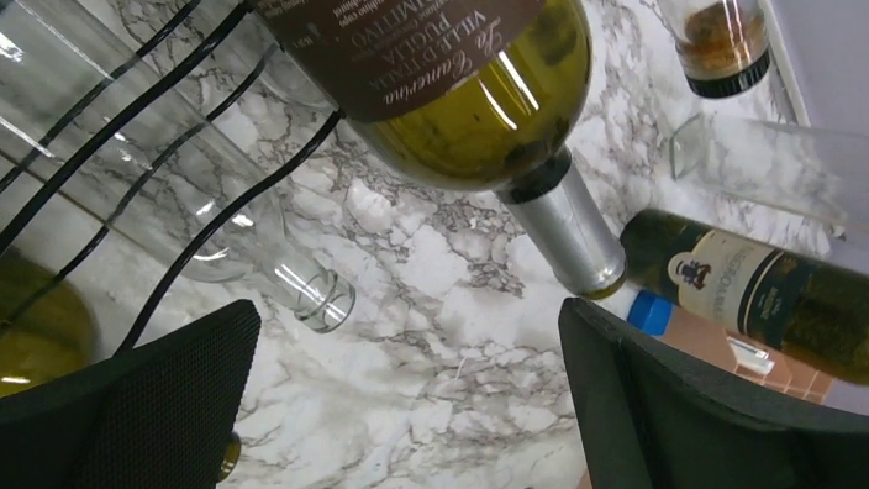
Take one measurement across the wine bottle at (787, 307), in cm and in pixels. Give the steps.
Real span ≈ 6.7 cm
Opposite edges: (774, 347), (804, 257)
Span in pixels = sqrt((804 - 774)^2 + (347 - 257)^2) = 95 px
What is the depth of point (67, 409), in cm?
7.4
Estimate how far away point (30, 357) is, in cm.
18.6
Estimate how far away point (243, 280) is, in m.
0.291
